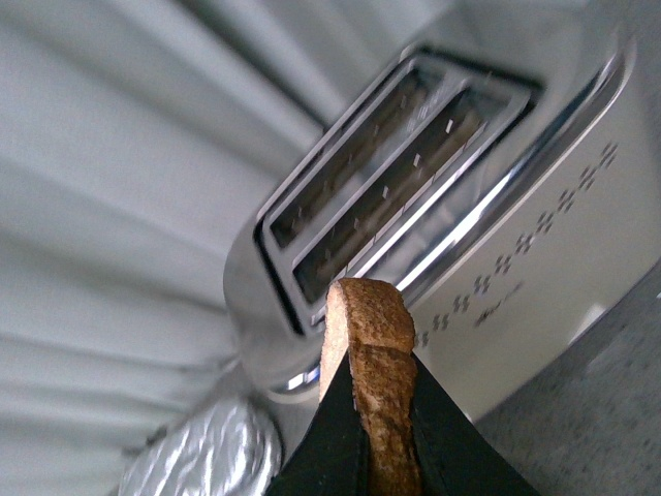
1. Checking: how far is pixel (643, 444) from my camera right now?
I'd estimate 24.2 centimeters.
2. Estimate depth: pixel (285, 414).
Maybe 44.0 centimeters.
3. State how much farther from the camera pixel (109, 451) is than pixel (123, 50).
That's about 22.2 centimeters.
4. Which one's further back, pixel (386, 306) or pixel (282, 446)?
It would be pixel (282, 446).
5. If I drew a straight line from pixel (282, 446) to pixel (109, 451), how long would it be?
Around 27.7 centimeters.
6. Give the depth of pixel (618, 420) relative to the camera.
25.5 centimeters or so.
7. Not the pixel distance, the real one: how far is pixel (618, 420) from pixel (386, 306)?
It's about 24.8 centimeters.
